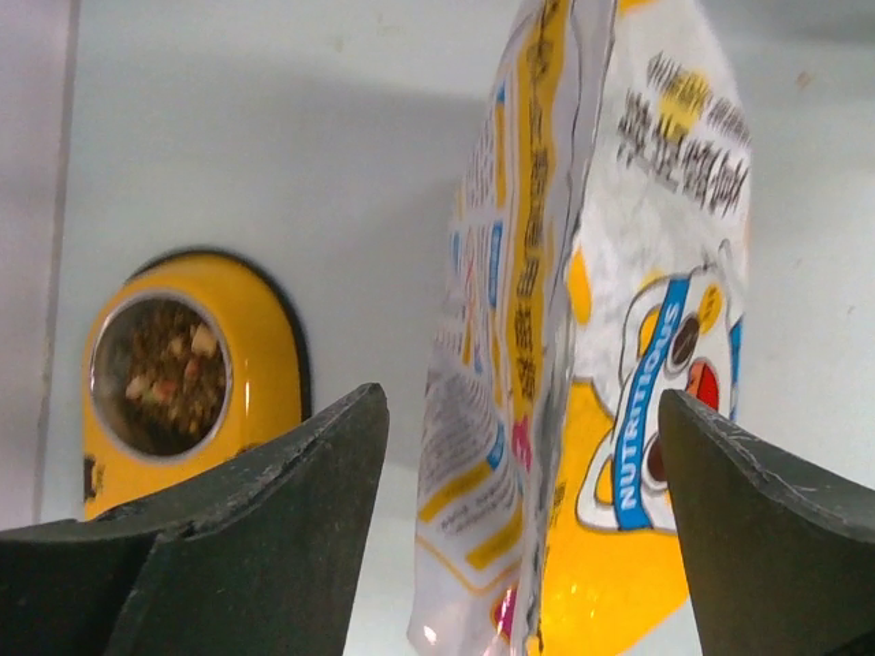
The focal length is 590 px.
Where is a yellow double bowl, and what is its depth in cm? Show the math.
Position in the image: (209, 280)
Edge pixels: (83, 410), (293, 315)
Span in pixels = sqrt((293 - 83)^2 + (410 - 315)^2) = 230 px
Actual span: about 18.5 cm
Distance = focal length * actual span / span in pixels = 590 * 18.5 / 230 = 47.5 cm
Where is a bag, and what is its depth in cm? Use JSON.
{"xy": [596, 269], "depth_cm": 17.9}
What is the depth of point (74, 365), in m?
0.544
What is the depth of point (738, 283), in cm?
27.9
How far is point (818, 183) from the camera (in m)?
0.388
